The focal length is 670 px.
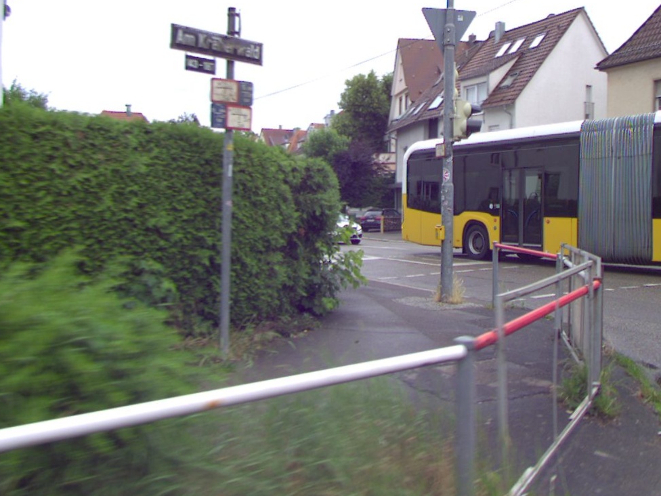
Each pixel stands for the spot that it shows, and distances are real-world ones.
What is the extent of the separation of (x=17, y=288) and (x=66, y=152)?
3.40 ft

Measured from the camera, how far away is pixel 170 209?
5738 mm

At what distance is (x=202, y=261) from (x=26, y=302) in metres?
1.52

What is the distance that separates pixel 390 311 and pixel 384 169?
45.4 m

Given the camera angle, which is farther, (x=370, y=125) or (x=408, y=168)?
(x=370, y=125)

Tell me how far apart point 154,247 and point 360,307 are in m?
3.64

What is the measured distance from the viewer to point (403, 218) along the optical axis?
20.7 metres

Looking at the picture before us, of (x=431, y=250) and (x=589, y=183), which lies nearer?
(x=589, y=183)

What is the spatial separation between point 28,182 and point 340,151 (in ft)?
151

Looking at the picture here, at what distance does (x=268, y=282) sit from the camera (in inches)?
271

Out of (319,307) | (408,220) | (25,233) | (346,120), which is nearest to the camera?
(25,233)

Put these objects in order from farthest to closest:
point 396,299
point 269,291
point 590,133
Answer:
point 590,133 → point 396,299 → point 269,291

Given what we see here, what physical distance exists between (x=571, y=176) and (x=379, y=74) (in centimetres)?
5218

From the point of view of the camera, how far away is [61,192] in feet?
16.7

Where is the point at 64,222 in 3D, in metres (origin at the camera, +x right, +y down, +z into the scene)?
(-2.04, -0.19, 5.18)

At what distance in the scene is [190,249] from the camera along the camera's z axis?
599 cm

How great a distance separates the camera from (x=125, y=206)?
547 cm

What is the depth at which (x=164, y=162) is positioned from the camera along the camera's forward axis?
18.9 ft

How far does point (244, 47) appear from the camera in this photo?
5643mm

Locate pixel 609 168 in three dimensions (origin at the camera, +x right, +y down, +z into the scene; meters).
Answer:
(6.17, -1.69, 14.73)

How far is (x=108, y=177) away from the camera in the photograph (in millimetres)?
5380

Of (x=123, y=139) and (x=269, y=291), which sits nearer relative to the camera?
(x=123, y=139)

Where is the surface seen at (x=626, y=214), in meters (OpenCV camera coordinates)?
(6.30, -0.69, 14.20)
